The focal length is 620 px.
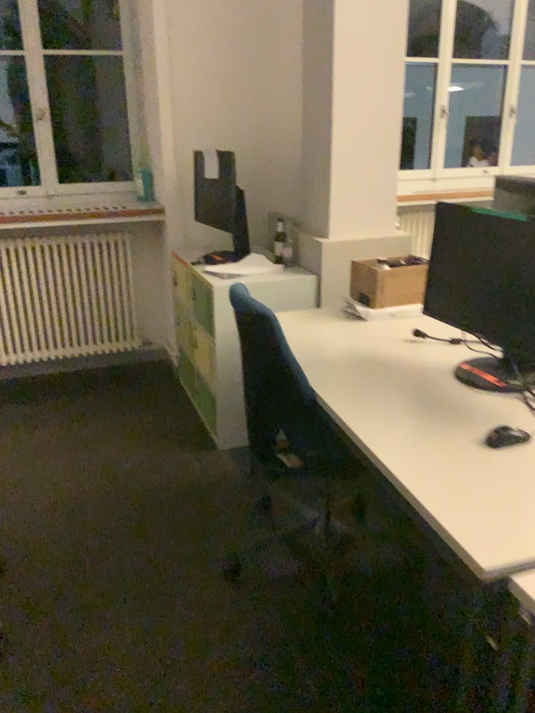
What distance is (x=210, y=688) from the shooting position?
5.57ft

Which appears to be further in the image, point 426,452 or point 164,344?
point 164,344

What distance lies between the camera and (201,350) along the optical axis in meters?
3.07

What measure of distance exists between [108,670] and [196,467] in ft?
3.73

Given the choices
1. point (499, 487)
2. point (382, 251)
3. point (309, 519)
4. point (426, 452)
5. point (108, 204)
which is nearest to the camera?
point (499, 487)

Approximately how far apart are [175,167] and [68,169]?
1.28 meters

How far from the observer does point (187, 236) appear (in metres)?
3.66

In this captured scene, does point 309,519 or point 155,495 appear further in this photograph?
point 155,495

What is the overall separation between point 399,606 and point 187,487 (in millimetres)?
1044

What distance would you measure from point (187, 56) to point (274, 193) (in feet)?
2.78

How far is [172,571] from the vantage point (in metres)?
2.14

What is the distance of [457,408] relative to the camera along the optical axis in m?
1.67

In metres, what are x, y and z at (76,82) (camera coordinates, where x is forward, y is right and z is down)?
(4.28, -1.33, -1.91)

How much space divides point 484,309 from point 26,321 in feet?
9.16

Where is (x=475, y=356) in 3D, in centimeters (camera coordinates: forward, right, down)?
(203, 68, 0)

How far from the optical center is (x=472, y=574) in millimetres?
1087

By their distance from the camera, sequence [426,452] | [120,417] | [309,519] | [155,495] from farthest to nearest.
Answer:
[120,417] > [155,495] > [309,519] > [426,452]

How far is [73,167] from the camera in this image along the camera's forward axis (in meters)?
4.43

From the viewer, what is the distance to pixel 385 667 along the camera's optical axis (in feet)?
5.77

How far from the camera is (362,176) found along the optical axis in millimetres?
2778

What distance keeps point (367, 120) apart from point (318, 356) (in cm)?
125

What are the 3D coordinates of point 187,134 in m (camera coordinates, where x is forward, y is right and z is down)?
(3.39, -0.44, -1.22)

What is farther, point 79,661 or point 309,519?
point 309,519
